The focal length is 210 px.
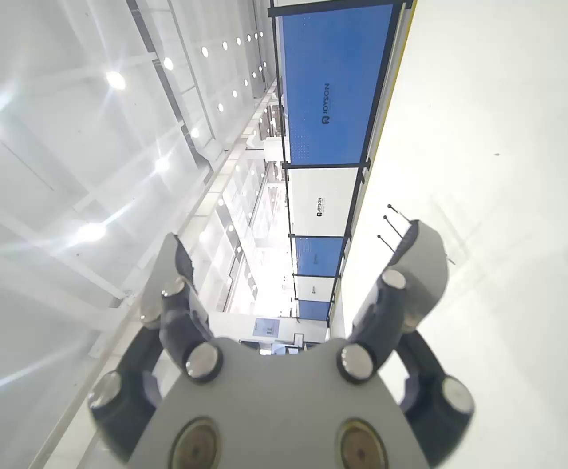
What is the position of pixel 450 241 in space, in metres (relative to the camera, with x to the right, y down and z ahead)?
(0.182, 0.020, 0.224)

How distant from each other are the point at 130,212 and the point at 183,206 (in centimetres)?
101.8

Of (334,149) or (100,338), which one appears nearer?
(334,149)

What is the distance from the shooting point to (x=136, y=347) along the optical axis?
71 mm

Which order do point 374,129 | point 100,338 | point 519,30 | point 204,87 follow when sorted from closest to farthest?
1. point 519,30
2. point 374,129
3. point 100,338
4. point 204,87

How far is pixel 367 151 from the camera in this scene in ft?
7.75

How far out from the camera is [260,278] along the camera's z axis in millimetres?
5725

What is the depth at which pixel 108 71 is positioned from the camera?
235.6 centimetres

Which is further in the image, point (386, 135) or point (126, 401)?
point (386, 135)

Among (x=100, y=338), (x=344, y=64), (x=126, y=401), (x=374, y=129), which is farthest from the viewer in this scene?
(x=100, y=338)

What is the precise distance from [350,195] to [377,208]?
247.3 centimetres

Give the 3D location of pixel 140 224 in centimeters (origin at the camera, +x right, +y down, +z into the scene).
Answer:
(-239.1, 0.3, 320.4)

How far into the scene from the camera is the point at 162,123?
3.19 m

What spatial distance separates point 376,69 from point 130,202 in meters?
3.54

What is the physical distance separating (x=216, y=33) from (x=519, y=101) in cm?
567.2

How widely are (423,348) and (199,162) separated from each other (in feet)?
15.74

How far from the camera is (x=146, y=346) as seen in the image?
7.3cm

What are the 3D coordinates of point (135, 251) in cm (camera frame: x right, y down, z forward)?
(-248.1, 45.3, 321.4)

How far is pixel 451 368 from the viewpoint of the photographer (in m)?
0.21

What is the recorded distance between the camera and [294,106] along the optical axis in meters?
2.11

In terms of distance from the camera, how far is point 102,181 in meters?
2.52

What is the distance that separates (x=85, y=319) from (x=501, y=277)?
4.17 meters

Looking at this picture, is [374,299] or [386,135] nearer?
[374,299]
